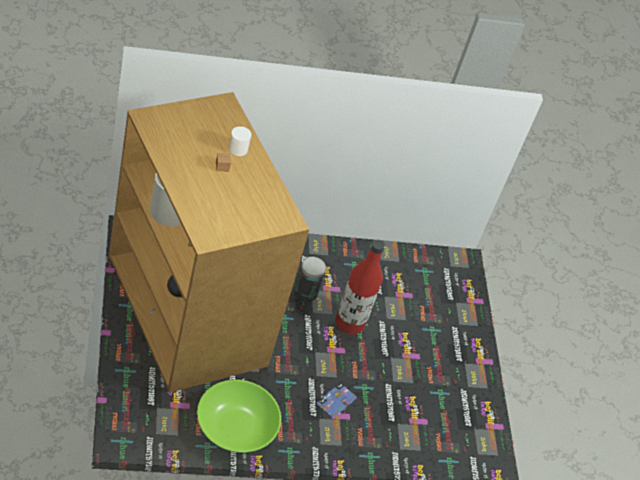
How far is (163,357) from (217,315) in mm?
278

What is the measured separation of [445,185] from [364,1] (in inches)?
86.65

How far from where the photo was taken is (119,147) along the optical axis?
10.652ft

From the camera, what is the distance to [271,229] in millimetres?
2756

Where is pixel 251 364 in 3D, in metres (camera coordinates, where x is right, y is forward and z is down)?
(-0.159, 3.111, 0.289)

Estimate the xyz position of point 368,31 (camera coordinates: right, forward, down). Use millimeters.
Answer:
(193, 5330, -830)

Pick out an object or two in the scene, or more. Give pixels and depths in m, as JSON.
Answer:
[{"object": "bowl", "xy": [239, 416], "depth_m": 3.041}, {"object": "jar", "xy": [309, 279], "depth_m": 3.227}]

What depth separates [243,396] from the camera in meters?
3.061

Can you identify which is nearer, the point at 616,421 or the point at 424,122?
the point at 424,122

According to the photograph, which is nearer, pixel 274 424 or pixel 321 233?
pixel 274 424

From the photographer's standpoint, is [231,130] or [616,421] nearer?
[231,130]

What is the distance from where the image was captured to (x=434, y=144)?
329.4 centimetres

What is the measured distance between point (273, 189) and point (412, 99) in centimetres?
51.9

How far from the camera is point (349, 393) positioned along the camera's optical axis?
314.7cm

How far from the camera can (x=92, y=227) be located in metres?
4.408

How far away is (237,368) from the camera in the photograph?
309.7cm

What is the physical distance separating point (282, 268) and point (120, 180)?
0.467m

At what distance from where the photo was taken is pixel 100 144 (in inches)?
183.13
